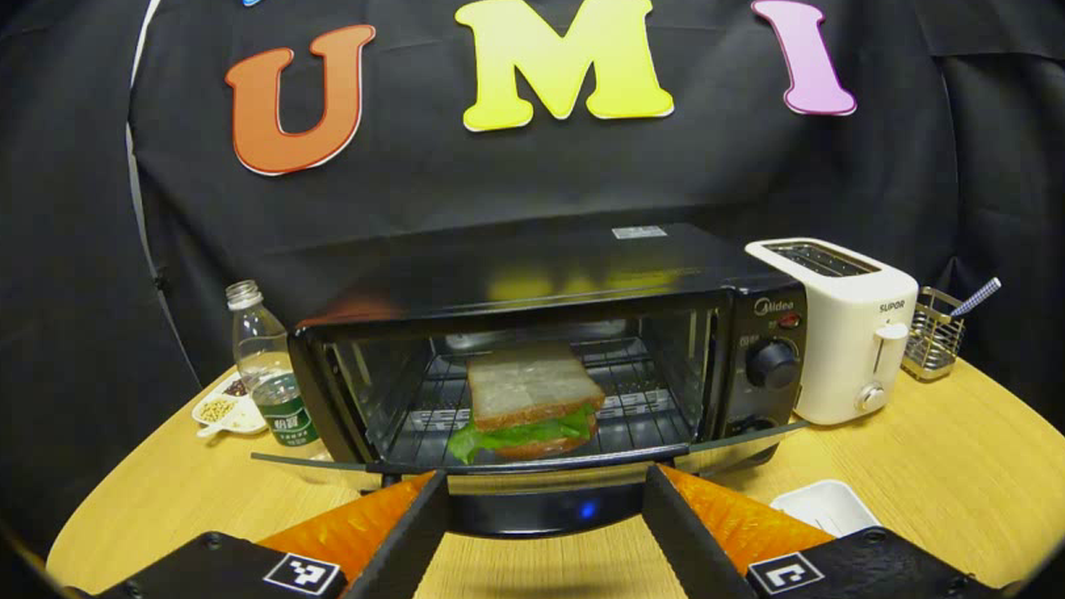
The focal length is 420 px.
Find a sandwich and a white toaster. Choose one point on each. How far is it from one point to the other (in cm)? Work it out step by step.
Sandwich: pixel (537, 397), depth ~ 27.5 cm
White toaster: pixel (858, 289), depth ~ 26.3 cm
Offset in the image plane ~ 26.0 cm
Depth offset = 27.5 - 26.3 = 1.2 cm
Total distance = sqrt(offset in the image plane**2 + depth offset**2) = sqrt(26.0**2 + 1.2**2) = 26.0 cm
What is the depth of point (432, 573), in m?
0.226
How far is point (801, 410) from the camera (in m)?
0.323
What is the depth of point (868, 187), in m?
0.584
